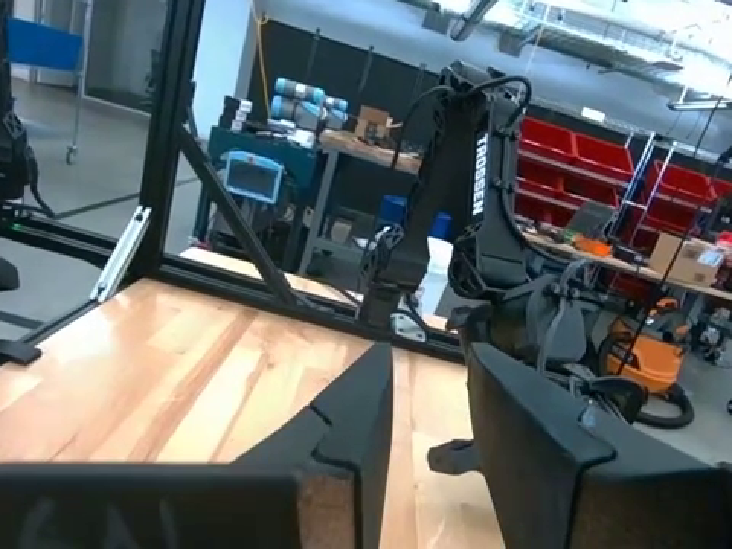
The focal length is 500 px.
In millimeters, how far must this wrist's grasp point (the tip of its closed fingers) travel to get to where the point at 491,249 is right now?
393

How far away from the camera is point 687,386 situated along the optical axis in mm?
3042

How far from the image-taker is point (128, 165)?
420.0 cm

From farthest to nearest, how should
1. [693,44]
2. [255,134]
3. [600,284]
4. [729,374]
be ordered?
[693,44] > [729,374] > [600,284] > [255,134]

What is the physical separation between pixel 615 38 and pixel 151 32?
13.440ft

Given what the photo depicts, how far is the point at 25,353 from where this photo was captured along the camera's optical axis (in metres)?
0.469

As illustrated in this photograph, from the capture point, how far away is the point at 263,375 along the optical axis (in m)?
0.550

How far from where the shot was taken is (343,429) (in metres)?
0.066

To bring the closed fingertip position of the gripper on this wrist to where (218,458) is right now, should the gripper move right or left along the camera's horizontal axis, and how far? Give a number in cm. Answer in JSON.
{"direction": "left", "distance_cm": 13.7}

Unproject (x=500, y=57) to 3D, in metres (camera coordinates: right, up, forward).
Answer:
(1.209, 1.943, 4.344)

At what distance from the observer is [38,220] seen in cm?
72.2

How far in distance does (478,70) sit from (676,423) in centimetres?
263.8

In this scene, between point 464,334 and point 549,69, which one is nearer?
point 464,334

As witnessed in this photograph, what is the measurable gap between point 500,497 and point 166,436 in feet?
1.328

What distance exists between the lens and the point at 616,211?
3.489 metres

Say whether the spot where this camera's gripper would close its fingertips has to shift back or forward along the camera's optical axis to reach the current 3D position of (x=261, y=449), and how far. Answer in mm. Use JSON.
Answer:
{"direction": "back", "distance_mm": 47}

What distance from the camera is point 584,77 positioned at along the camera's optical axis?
14.165 ft

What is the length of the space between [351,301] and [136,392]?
0.397 meters

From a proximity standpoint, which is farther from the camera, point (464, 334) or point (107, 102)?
point (107, 102)

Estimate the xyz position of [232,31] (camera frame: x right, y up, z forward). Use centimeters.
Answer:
(-102.9, 188.0, 381.1)

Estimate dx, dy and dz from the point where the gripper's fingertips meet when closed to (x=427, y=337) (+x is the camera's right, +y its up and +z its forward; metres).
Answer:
(0.079, -0.076, 0.622)

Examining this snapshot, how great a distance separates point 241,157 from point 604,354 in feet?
7.183

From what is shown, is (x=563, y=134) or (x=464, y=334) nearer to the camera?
(x=464, y=334)

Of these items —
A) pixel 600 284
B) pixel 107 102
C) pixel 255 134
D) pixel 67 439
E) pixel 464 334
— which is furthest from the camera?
pixel 107 102

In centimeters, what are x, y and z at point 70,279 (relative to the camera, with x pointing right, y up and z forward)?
(-138.0, -2.5, 232.6)

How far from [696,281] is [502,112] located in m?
2.711

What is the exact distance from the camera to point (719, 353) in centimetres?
345.2
